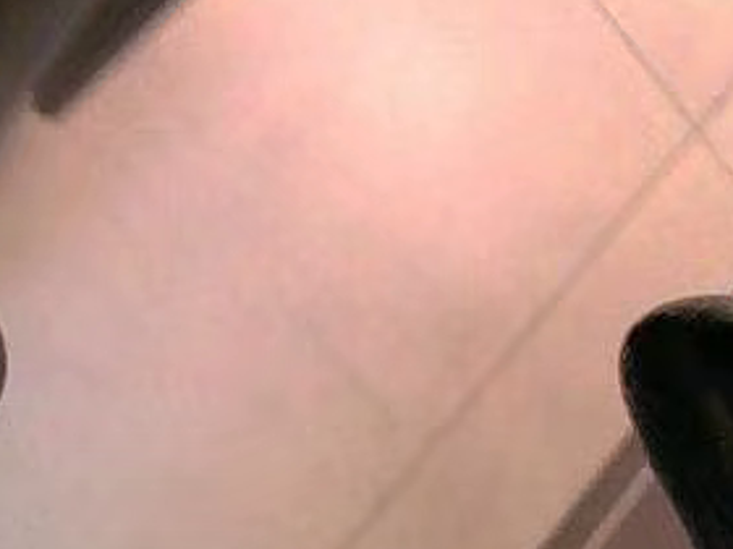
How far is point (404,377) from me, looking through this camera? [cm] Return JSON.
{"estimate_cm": 75.6}
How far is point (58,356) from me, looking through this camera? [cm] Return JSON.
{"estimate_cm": 65.4}
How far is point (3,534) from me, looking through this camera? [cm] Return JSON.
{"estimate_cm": 63.9}
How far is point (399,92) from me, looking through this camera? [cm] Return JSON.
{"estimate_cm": 77.0}
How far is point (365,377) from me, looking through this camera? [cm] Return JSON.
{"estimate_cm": 74.3}
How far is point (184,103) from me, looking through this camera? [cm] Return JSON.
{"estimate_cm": 69.4}
